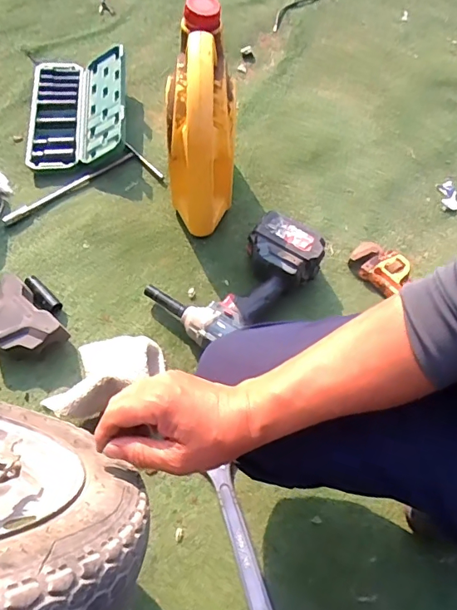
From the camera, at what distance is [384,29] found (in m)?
1.22

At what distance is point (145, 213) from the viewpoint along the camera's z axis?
2.945 ft

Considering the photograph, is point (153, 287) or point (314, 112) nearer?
point (153, 287)

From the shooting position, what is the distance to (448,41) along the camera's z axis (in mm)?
1184

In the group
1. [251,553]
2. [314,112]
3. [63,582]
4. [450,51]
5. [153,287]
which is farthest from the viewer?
[450,51]

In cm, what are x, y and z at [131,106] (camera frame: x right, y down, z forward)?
(-21.3, -43.6, 105.8)

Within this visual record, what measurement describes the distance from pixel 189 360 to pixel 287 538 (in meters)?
0.29

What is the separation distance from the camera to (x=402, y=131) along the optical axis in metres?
1.03

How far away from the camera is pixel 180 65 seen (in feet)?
2.40

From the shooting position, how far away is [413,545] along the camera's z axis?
0.66m

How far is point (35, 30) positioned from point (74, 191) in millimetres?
529

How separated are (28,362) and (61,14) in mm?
926

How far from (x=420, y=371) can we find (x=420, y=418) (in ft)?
0.23

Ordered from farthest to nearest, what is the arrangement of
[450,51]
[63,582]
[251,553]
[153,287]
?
[450,51], [153,287], [251,553], [63,582]

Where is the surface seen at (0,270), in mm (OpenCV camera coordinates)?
(-405, -61, 855)

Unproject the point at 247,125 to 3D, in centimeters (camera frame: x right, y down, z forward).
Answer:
(3.9, -38.0, 101.6)

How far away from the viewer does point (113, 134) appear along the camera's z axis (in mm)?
931

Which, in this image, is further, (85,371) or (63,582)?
(85,371)

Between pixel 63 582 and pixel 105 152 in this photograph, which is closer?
pixel 63 582

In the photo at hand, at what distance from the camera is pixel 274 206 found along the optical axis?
36.40 inches

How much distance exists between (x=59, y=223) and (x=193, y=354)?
0.37 metres

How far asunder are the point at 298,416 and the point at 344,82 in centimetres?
94.5

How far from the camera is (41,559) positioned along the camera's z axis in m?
0.28
